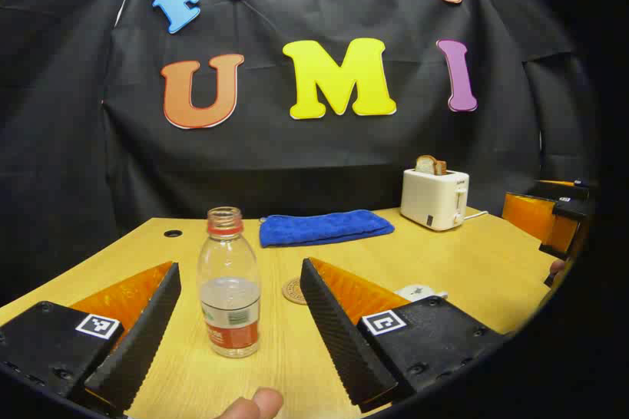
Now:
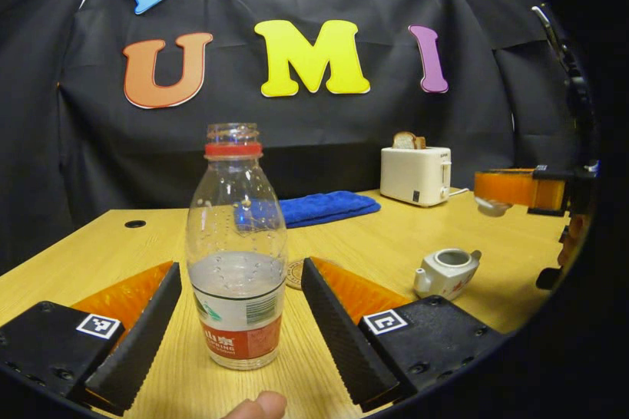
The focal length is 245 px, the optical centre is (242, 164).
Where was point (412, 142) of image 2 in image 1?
[433, 166]
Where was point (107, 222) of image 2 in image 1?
[148, 231]
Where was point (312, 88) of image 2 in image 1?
[339, 110]
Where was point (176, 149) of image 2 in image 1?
[212, 166]
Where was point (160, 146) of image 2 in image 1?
[197, 164]
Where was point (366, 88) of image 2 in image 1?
[392, 109]
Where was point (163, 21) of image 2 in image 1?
[195, 41]
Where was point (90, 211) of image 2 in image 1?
[134, 220]
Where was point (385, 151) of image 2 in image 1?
[407, 173]
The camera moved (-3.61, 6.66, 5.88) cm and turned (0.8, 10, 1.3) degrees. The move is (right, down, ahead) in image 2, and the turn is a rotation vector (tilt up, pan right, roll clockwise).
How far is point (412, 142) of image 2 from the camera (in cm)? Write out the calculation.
Match in image 1: (433, 166)
Lens distortion: too large to triangulate
Depth by eye ≈ 53.0 cm
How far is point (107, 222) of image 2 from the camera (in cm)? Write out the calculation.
Match in image 1: (148, 231)
Lens distortion: too large to triangulate
Depth by eye ≈ 49.1 cm
